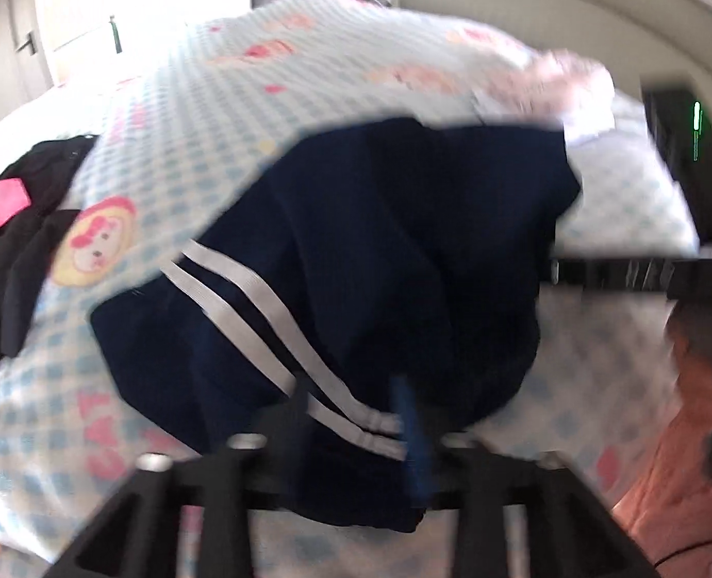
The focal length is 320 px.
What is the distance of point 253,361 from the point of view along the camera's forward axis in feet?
0.446

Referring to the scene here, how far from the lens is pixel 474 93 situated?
39.2 cm

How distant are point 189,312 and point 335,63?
0.571m

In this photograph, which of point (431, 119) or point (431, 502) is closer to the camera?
point (431, 502)

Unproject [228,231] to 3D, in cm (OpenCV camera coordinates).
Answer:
(-7.4, -3.4, 17.4)

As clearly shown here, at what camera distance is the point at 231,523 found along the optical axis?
0.154ft

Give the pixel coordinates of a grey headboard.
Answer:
(537, 13)

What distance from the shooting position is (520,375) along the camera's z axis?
5.79 inches

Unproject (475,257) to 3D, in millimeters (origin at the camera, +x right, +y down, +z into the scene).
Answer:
(53, -14, 135)

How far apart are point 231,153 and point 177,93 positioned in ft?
0.986

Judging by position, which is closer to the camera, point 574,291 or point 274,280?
point 274,280

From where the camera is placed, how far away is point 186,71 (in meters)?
0.485

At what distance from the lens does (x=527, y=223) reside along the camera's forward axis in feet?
0.438

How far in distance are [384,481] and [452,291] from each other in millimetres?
91

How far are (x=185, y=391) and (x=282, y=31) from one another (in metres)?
0.964

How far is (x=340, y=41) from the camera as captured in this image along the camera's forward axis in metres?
0.599

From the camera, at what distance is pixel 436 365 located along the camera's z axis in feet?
0.436

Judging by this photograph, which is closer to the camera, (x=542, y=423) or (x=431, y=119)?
(x=542, y=423)
